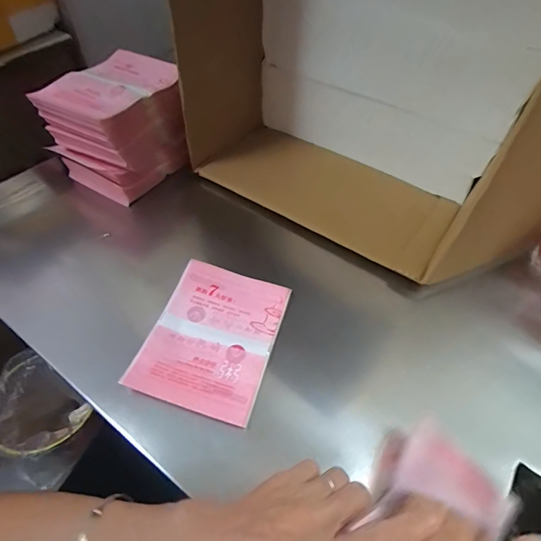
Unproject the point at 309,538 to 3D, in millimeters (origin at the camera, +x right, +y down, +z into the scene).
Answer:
(25, 173, 242)

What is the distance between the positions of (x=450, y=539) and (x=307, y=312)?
0.491 meters

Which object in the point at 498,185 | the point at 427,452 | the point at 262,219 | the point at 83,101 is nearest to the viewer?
the point at 427,452

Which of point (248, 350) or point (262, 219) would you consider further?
point (262, 219)

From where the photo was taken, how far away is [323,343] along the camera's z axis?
0.740 m

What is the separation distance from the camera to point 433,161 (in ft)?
2.473

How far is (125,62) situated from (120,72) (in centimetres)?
1.6

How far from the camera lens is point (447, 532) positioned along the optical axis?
0.242m

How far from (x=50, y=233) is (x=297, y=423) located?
0.621m

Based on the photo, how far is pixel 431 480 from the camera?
279mm

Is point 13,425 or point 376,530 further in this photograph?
point 13,425

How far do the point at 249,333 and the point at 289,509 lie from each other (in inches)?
6.94

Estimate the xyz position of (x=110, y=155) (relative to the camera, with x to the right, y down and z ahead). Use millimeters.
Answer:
(-203, -146, 475)

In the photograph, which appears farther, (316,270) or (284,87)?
(316,270)

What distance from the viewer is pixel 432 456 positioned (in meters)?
0.290

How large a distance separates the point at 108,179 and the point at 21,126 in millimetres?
216

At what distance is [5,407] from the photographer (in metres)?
0.786

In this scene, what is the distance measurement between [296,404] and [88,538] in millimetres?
551

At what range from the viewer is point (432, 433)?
29.9 cm

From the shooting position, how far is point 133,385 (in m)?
0.348

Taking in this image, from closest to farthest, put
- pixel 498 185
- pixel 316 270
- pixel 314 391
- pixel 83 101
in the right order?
pixel 498 185, pixel 83 101, pixel 316 270, pixel 314 391

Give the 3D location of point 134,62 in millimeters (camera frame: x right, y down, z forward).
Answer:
(-193, -296, 530)

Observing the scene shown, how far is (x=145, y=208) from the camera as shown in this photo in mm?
532
